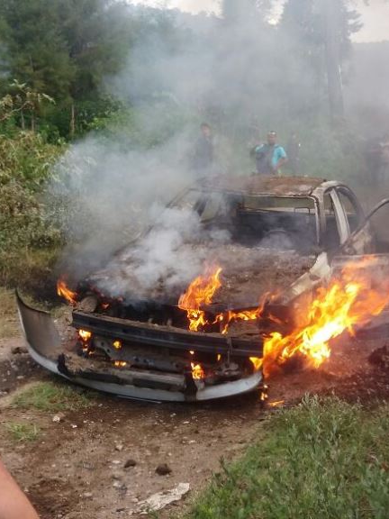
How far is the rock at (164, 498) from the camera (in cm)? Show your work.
Edge pixels: (137, 511), (190, 487)
True size ≈ 36.8 cm
Size in pixels = √((190 - 137)² + (511 - 487)²) = 58 px
Focal length ≈ 640 px
Depth = focal length · true size / size in pixels = 640 · 36.8 / 58 = 406.1 cm
